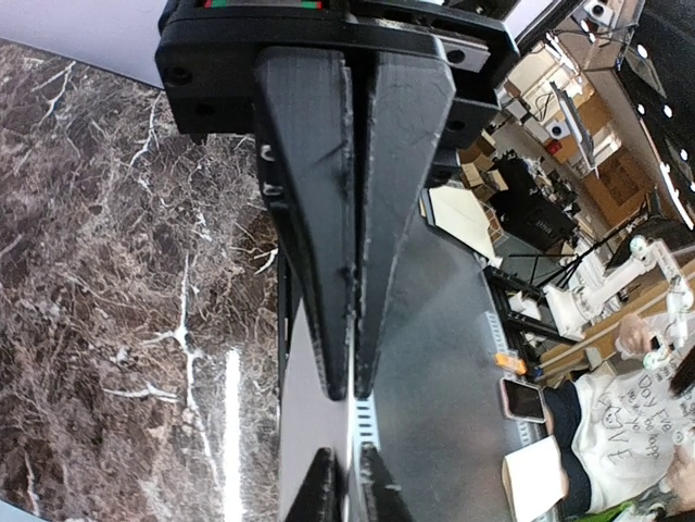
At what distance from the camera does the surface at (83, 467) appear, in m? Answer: 0.227 m
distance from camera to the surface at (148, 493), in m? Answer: 0.247 m
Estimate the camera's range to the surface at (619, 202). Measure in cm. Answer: 388.3 cm
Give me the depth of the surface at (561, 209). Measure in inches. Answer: 127.1 in
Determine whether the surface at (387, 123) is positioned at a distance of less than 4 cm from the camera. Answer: No
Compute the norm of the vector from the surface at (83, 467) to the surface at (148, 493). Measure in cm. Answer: 6.0 cm
